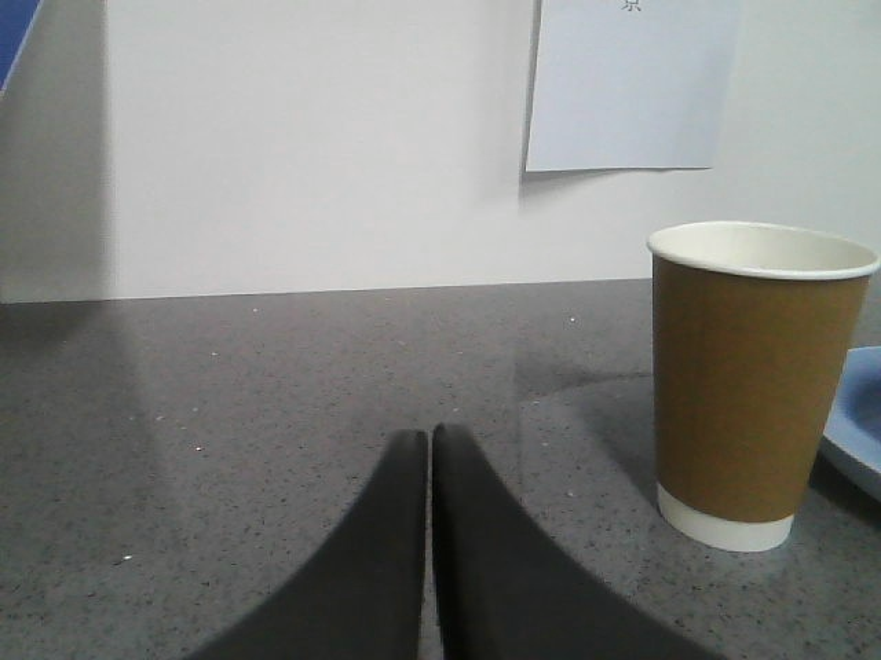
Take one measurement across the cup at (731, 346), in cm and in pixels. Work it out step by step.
True size ≈ 14.9 cm
Edge pixels: (673, 526), (772, 225)
Apparent size = √((772 − 673)² + (526 − 225)²) = 317 px
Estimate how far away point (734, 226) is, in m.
0.328
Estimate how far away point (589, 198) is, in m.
0.681
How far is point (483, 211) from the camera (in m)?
0.674
